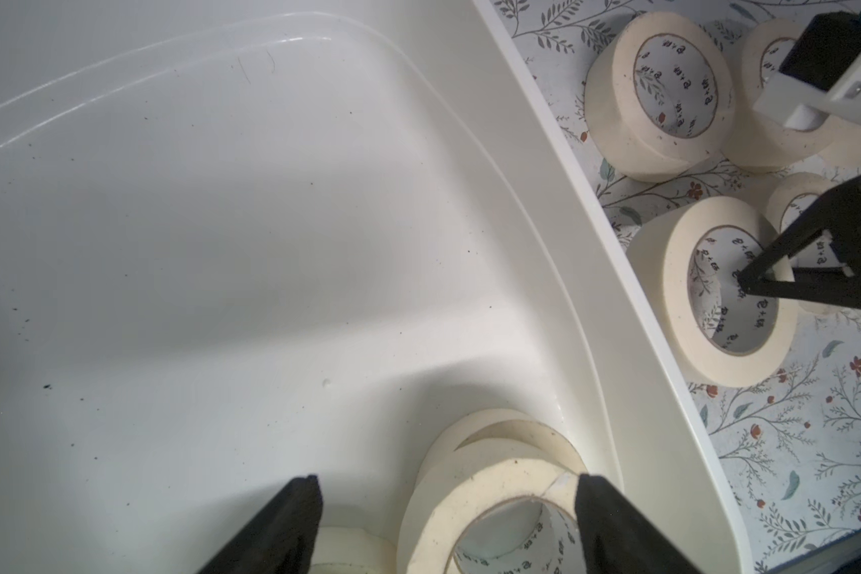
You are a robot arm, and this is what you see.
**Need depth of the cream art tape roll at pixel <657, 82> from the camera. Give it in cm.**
around 30.8 centimeters

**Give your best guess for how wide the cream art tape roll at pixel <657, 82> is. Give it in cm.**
around 12.3 centimeters

